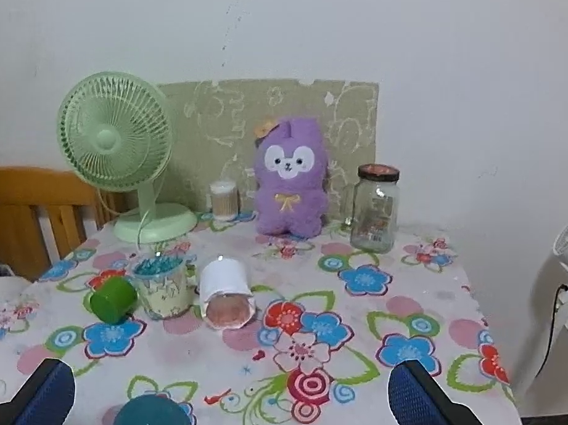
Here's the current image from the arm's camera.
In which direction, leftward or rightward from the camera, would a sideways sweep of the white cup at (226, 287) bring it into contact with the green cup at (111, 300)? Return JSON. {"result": "leftward"}
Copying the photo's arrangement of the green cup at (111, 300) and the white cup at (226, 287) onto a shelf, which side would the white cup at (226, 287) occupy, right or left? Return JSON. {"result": "right"}
